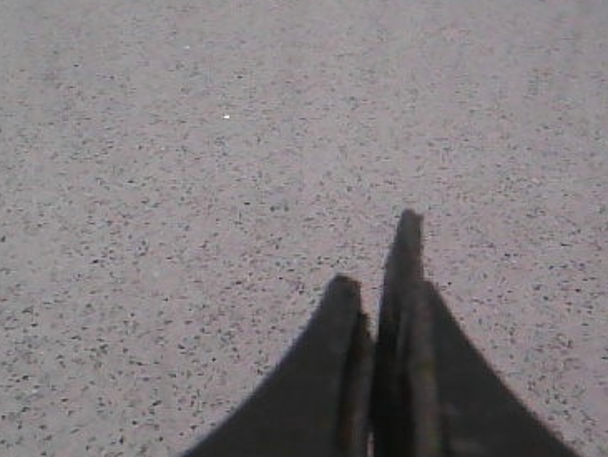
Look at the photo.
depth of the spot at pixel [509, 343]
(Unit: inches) It's 14.0 inches away.
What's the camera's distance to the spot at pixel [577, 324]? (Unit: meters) Close to 0.362 meters.
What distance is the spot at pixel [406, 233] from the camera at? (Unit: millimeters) Around 130 millimeters.
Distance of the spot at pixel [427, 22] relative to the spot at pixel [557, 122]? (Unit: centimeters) Best guess: 17.2 centimeters.
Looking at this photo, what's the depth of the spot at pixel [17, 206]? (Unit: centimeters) Its depth is about 43.6 centimeters.
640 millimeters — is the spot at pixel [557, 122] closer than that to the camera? Yes
